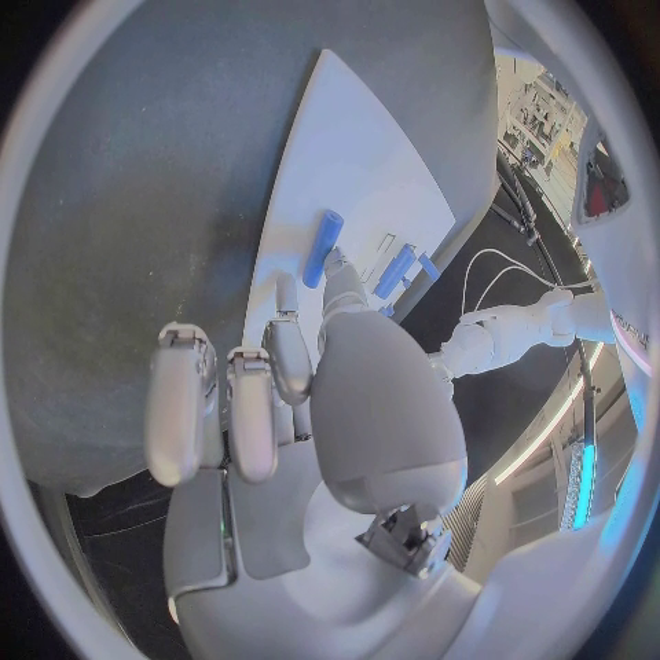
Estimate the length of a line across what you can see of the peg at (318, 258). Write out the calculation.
Actual size ≈ 5.3 cm
Edge pixels: (309, 286), (335, 212)
Size in the image = sqrt((335 - 309)^2 + (286 - 212)^2) = 78 px
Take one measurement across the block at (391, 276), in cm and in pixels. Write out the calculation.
Actual size ≈ 6.6 cm
Edge pixels: (378, 296), (413, 247)
Size in the image = sqrt((413 - 378)^2 + (296 - 247)^2) = 60 px
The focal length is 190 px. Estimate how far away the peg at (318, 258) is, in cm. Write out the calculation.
Distance = focal length * actual size / size in the image = 190 * 5.3 / 78 = 12.9 cm
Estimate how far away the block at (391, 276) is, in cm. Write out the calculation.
Distance = focal length * actual size / size in the image = 190 * 6.6 / 60 = 20.9 cm
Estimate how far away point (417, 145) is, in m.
0.12
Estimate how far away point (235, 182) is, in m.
0.07
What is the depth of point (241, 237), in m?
0.10
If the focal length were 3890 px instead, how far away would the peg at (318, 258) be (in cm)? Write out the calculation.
Distance = focal length * actual size / size in the image = 3890 * 5.3 / 78 = 264.3 cm
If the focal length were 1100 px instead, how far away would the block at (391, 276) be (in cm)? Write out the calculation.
Distance = focal length * actual size / size in the image = 1100 * 6.6 / 60 = 121.0 cm
